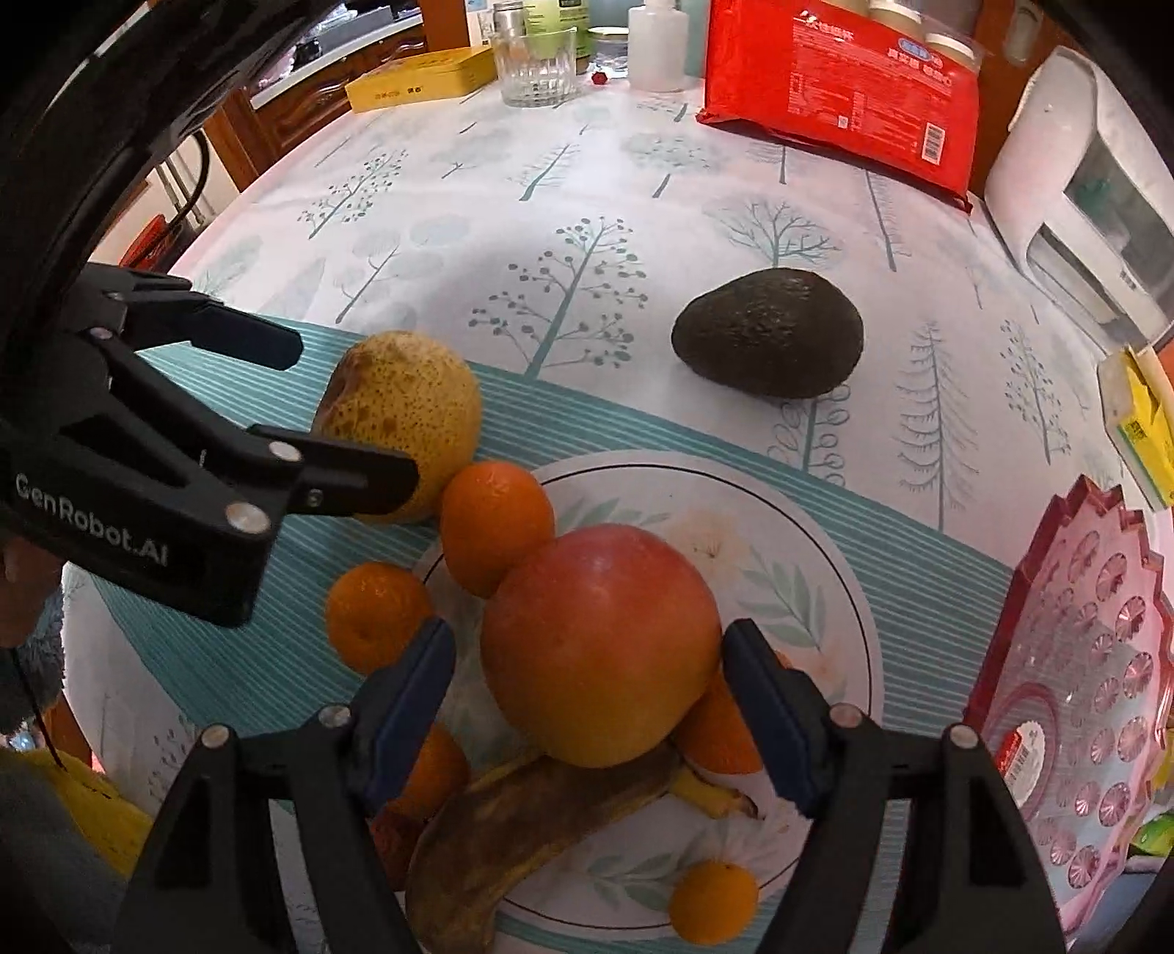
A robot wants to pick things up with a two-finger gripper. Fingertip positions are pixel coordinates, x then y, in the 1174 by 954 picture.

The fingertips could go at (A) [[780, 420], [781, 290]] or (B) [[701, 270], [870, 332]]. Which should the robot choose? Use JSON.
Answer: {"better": "A", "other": "slips"}

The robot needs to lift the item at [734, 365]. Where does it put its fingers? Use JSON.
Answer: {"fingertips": [[672, 306], [858, 379]]}

